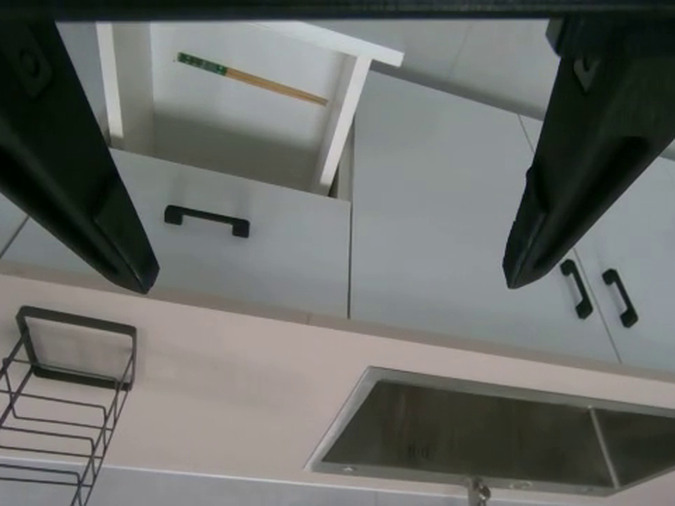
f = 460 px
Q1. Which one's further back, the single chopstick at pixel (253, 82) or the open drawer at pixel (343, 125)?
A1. The single chopstick.

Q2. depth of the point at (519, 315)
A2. 0.620 m.

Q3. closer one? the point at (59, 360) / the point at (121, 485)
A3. The point at (59, 360).

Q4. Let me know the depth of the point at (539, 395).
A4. 0.628 m.

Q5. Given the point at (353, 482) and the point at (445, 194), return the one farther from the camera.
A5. The point at (353, 482).

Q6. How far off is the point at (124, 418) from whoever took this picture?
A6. 0.739 m.

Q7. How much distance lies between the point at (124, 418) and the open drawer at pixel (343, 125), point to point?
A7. 0.559 m.

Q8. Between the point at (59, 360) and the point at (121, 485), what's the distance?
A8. 0.450 m.

